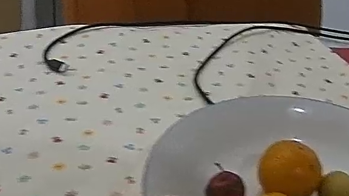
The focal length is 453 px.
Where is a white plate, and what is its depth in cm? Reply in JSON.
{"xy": [238, 129], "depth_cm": 30.9}
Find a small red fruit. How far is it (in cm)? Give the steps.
Position in the image: (224, 188)
Opposite edges: (204, 191), (244, 185)
Span in pixels = sqrt((244 - 204)^2 + (191 - 185)^2) = 40 px
Actual span ≈ 2.4 cm
Distance from the camera = focal length * actual span / span in pixels = 453 * 2.4 / 40 = 27.2 cm
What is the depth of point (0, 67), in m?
0.419
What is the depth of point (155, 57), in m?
0.457
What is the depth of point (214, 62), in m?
0.454
